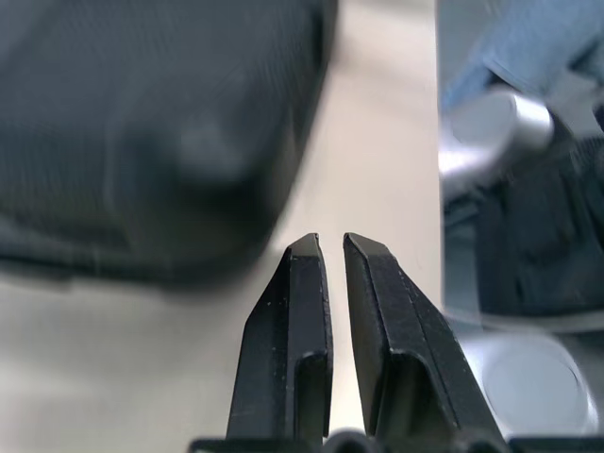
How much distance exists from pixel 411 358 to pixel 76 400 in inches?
3.66

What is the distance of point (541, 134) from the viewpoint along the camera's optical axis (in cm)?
34.0

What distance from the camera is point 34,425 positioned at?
0.099 m

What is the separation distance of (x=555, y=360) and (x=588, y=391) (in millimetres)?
24

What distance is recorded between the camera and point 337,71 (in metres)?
0.176

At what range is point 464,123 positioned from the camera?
37.9 cm

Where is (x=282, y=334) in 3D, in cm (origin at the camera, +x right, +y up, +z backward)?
(-0.3, -1.8, -6.3)

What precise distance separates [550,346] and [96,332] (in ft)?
0.985

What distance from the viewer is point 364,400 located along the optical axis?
0.232 feet

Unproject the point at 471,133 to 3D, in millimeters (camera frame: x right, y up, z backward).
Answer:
(168, 92, -369)

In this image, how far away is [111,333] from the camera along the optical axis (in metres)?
0.102

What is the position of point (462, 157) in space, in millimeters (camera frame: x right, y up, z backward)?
(161, 69, -372)

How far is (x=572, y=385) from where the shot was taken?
0.255 m

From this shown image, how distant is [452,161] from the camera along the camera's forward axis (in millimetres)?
380

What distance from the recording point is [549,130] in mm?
342

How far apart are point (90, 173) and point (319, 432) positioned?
9.3 cm

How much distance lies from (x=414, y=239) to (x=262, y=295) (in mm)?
88
